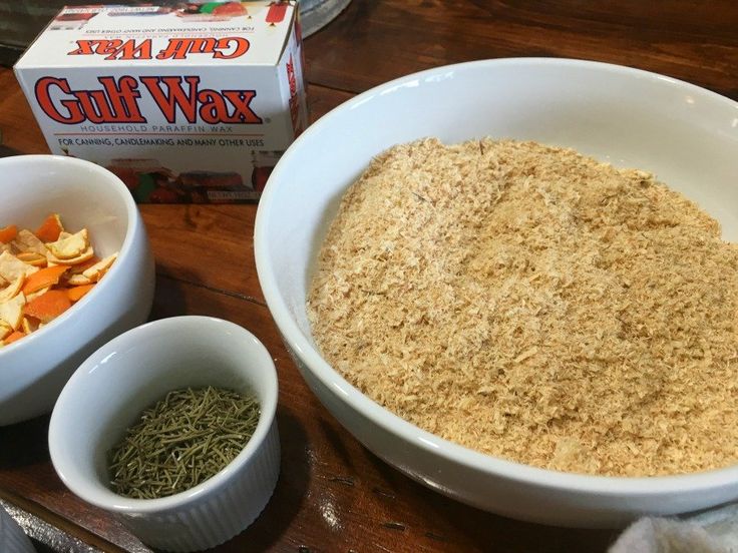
* **the orange peel strip seen at 43,279-the bowl rim seen at 199,489 closer to camera:** the bowl rim
* **distance the white ramekin seen at 137,391 to the orange peel strip seen at 43,279:** 7.7 centimetres
* **estimated depth of the dried rosemary seen at 181,441:** 37.8 centimetres
* **Distance (the dried rosemary seen at 181,441, the bowl rim seen at 199,489):** 4.1 centimetres
* **3D distance between the spot at 672,120 and the spot at 678,131:** 0.6 centimetres
* **distance between the spot at 104,448 and the spot at 444,76:** 24.3 centimetres
